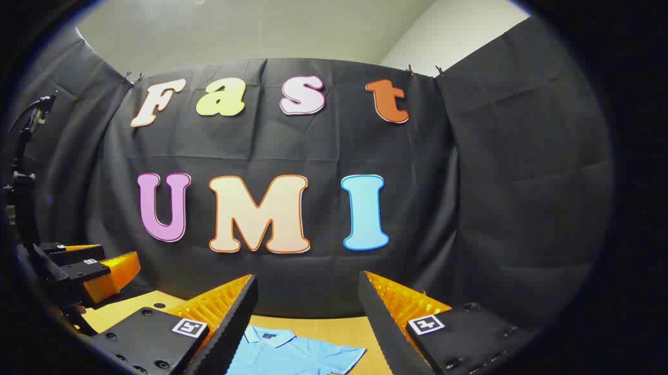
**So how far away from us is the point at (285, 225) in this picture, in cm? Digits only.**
67.4

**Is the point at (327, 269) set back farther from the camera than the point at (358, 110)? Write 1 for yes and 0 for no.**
0

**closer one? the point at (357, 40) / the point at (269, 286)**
point at (269, 286)

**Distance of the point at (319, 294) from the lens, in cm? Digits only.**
65.7

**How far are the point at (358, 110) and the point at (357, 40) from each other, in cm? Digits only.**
238.8

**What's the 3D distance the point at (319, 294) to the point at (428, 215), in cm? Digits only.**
55.7

